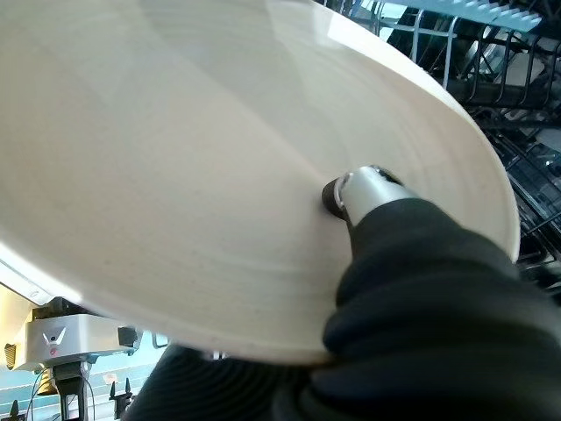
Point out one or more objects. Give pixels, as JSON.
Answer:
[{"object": "large cream plate", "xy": [219, 158]}]

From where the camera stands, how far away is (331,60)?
0.518 feet
